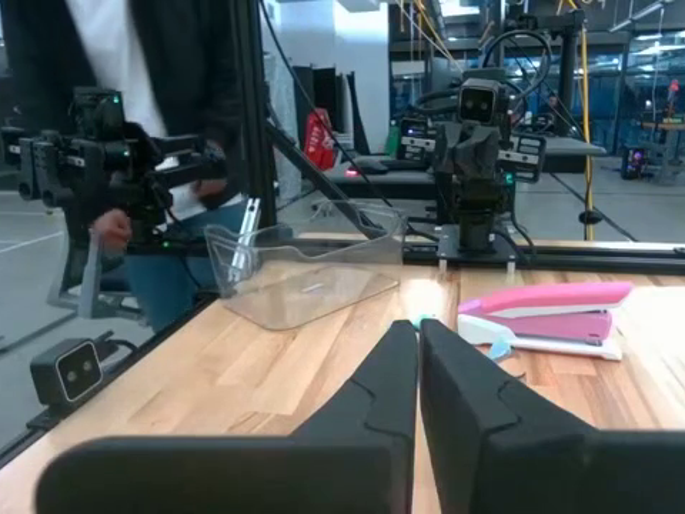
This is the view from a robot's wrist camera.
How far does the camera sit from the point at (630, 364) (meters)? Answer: 0.445 meters.
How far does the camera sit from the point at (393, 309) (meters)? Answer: 0.601 meters.
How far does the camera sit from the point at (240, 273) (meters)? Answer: 0.576 meters.
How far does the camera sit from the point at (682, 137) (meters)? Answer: 4.599 meters.
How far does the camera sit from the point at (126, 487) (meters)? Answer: 0.036 meters.
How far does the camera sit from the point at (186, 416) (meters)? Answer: 0.408 meters.
